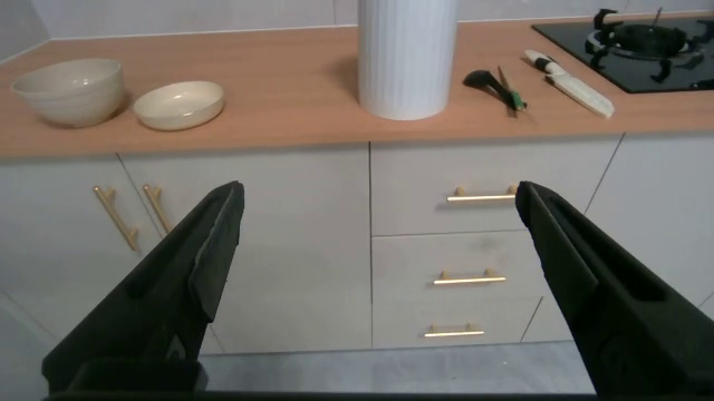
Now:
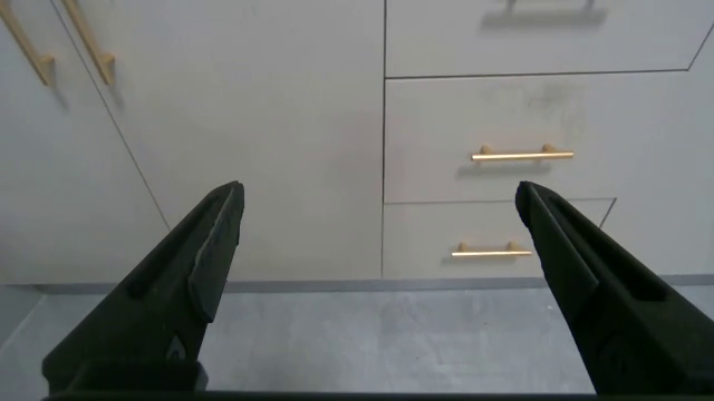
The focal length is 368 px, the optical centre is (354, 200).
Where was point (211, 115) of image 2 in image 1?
[243, 255]
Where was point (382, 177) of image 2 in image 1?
[368, 288]
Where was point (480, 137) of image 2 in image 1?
[439, 265]
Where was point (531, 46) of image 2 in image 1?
[470, 219]
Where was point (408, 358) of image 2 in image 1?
out of view
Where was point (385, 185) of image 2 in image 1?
[371, 292]
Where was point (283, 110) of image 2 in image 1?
[297, 253]
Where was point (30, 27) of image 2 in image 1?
[122, 213]
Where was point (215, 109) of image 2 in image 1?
[247, 252]
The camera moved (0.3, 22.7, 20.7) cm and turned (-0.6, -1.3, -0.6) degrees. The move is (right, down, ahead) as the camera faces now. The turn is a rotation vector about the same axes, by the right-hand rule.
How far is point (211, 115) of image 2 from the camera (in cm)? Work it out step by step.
Match in image 1: (243, 255)
Lens distortion: small
With the camera's turn undone = (243, 255) rotated by (0.6, 1.3, 0.6) degrees = (252, 250)
Parallax in y = 250 - 115 = 135 px
Pixels from centre = 250 - 200 = 50 px
Depth = (focal length · move down - pixels from centre · move ahead) / parallax = (368 · 22.7 - 50 · 20.7) / 135 = (8353.6 - 1035) / 135 = 7318.6 / 135 = 54.2 cm
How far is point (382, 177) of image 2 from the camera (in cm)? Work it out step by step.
Match in image 1: (368, 288)
Lens distortion: small
With the camera's turn undone = (368, 288) rotated by (0.6, 1.3, 0.6) degrees = (375, 284)
Parallax in y = 284 - 177 = 107 px
Pixels from centre = 284 - 200 = 84 px
Depth = (focal length · move down - pixels from centre · move ahead) / parallax = (368 · 22.7 - 84 · 20.7) / 107 = (8353.6 - 1738.8) / 107 = 6614.8 / 107 = 61.8 cm
